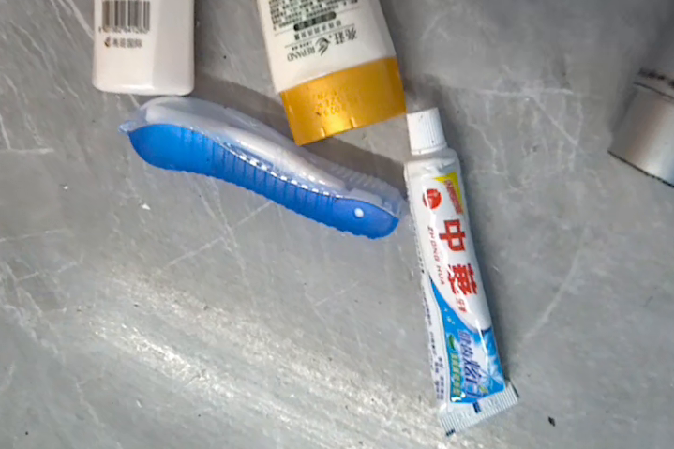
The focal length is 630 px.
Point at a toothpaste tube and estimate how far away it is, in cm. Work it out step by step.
Location: (471, 385)
Endpoints: (406, 116), (481, 420)
Size in pixels = √((481 - 406)² + (420 - 116)²) = 313 px
Actual size ≈ 10.2 cm
Distance from the camera = focal length × actual size / size in pixels = 630 × 10.2 / 313 = 20.5 cm
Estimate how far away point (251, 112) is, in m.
0.239
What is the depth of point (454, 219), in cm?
20.7
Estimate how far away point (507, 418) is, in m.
0.226
